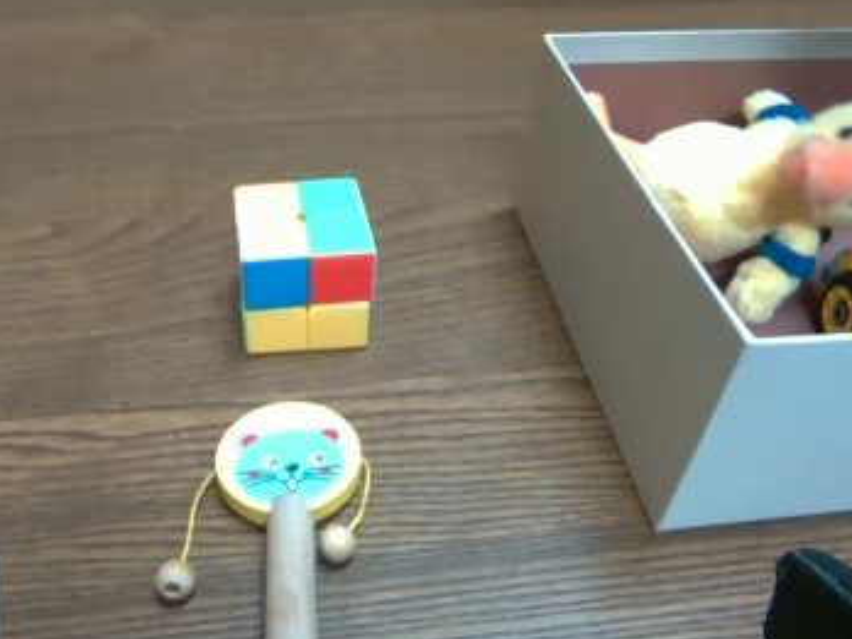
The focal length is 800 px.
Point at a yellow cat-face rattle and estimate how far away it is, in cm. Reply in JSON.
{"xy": [290, 471], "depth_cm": 26.6}
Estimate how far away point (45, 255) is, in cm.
36.0
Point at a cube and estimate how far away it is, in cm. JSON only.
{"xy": [304, 233], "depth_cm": 29.8}
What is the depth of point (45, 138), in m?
0.435
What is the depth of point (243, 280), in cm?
29.2
